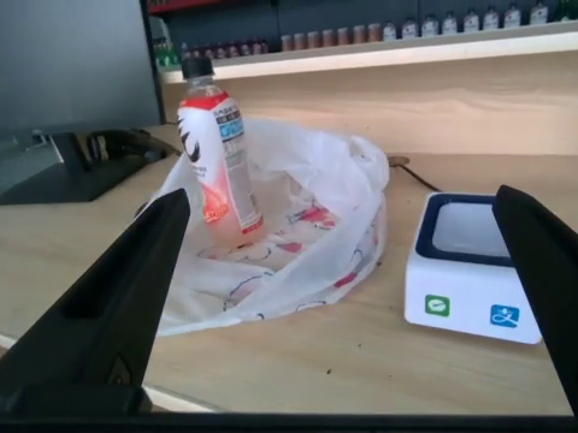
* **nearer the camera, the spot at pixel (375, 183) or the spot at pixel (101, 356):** the spot at pixel (101, 356)
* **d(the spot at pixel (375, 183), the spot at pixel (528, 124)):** 28 centimeters
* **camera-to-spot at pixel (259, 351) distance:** 32 centimeters
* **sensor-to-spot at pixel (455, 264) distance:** 28 centimeters
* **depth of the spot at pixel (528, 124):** 54 centimeters
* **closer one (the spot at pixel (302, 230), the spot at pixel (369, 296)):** the spot at pixel (369, 296)
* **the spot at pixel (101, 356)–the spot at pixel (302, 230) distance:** 41 centimeters
